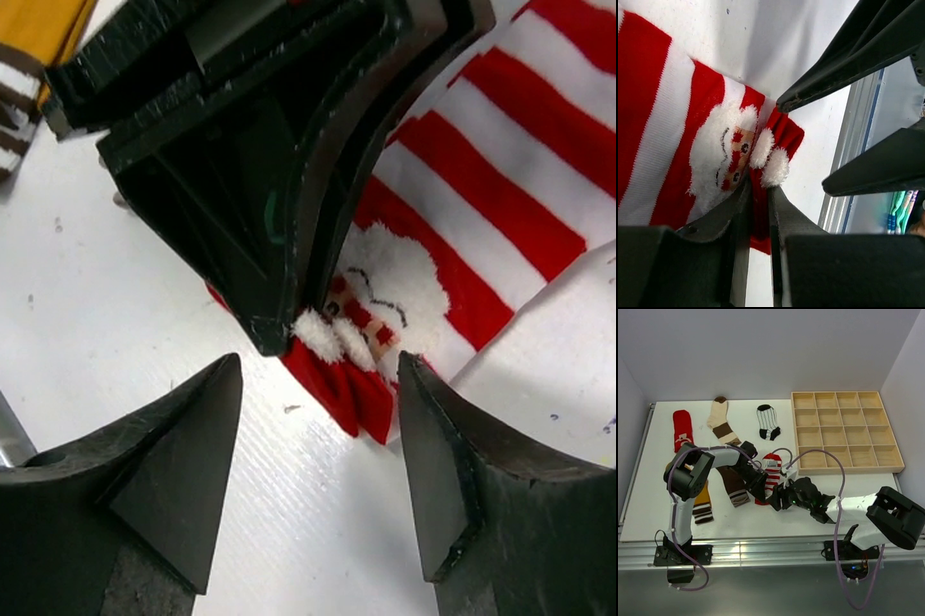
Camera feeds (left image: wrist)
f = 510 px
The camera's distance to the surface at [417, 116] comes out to 0.183 m.
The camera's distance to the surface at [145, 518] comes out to 0.079 m.
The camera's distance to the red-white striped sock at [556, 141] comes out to 0.156 m.
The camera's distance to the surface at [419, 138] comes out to 0.175 m.
